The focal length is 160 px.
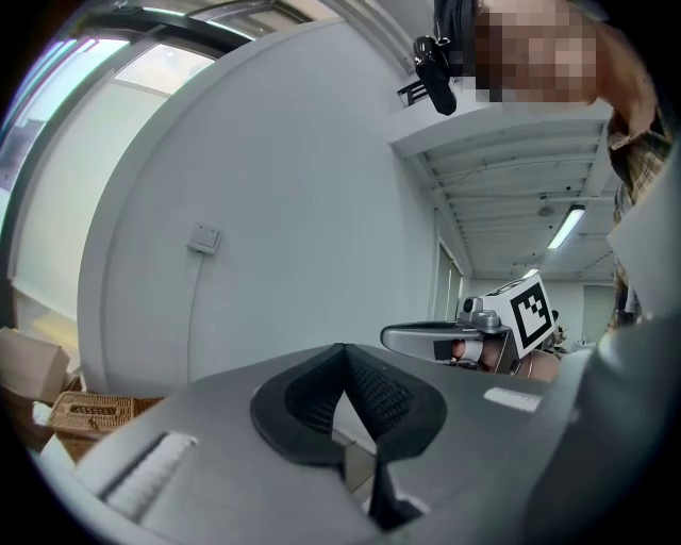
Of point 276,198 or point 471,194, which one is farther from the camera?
point 471,194

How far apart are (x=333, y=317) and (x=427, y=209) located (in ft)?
5.235

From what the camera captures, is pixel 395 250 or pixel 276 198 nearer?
pixel 276 198

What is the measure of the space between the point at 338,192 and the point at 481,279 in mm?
5040

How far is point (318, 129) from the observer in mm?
635

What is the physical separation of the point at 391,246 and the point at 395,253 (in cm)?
7.1

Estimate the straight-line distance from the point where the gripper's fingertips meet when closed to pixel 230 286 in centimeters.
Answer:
47.8

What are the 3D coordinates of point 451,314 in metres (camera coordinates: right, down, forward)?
(2.522, 1.066, 3.214)

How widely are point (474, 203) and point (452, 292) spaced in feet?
7.070

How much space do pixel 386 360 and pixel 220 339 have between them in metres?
0.543

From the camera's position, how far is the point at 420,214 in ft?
4.746

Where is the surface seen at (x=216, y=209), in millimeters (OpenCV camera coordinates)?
(-380, -180, 397)

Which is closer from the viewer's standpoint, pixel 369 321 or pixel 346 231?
pixel 346 231

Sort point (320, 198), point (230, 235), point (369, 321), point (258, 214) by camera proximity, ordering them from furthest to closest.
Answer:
point (369, 321) > point (320, 198) > point (258, 214) > point (230, 235)

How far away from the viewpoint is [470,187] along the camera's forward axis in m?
1.486

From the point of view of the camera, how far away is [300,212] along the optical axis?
1.955 ft

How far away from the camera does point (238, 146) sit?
41.5 cm

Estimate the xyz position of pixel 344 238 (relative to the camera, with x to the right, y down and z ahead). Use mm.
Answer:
(9, -140, 751)

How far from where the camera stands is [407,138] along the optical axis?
0.995m

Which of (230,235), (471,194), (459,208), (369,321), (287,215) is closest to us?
(230,235)

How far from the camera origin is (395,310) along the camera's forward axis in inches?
42.85

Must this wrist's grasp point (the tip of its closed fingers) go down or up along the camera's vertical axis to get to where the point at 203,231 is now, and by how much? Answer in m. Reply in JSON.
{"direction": "up", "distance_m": 0.157}

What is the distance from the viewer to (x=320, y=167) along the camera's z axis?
0.655 meters

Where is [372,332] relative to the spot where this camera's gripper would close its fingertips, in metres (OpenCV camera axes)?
(0.175, 0.331, 0.802)

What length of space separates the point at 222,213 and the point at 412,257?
4.228 feet

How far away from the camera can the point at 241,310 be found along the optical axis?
17.84 inches

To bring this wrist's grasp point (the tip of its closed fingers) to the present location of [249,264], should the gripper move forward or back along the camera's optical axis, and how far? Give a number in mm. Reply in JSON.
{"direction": "forward", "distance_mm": 365}
